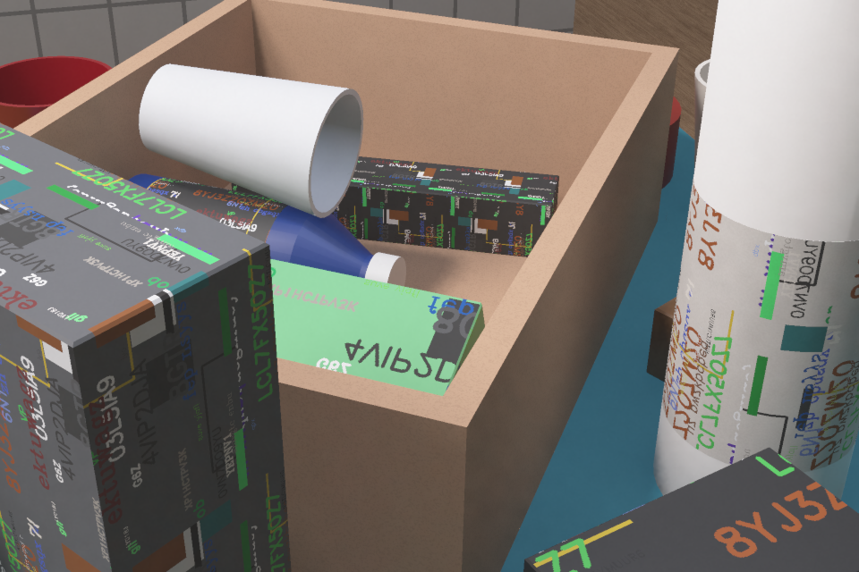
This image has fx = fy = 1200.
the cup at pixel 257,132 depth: 24 inches.
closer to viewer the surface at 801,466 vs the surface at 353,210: The surface at 801,466.
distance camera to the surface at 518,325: 19 inches.
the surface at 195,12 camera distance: 40 inches.
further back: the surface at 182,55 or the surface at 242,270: The surface at 182,55.
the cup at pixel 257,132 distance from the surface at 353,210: 6 inches.
